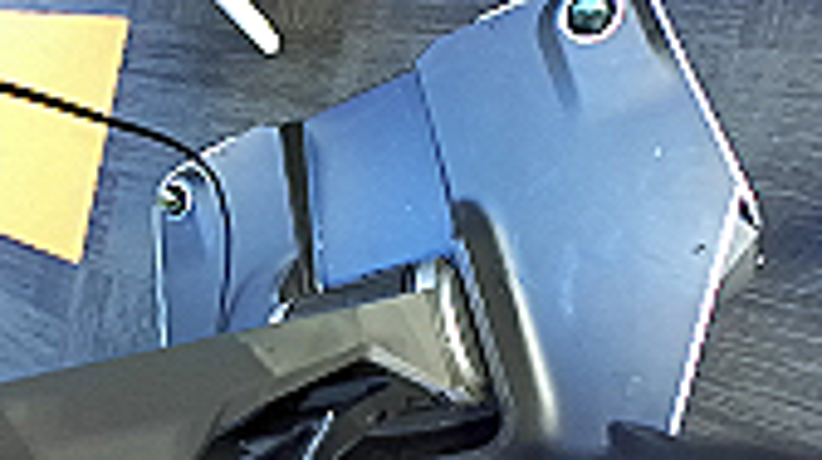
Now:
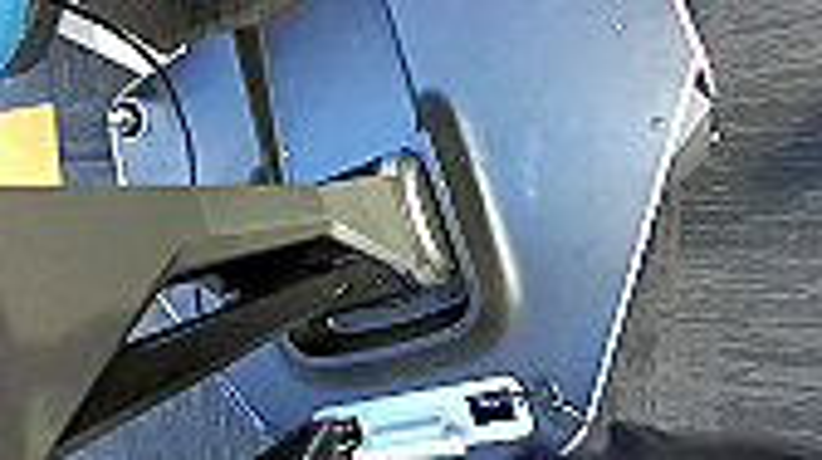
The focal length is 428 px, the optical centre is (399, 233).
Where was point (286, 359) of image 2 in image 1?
hidden
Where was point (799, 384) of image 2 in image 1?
out of view
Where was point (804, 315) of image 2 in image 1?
out of view
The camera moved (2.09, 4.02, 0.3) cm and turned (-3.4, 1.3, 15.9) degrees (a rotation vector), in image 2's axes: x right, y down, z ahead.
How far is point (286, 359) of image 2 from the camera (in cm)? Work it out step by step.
Match in image 1: hidden, so can't triangulate
Depth by eye ≈ 49.5 cm
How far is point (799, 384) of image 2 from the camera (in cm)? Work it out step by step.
Match in image 1: out of view, so can't triangulate
Depth by eye ≈ 56.1 cm
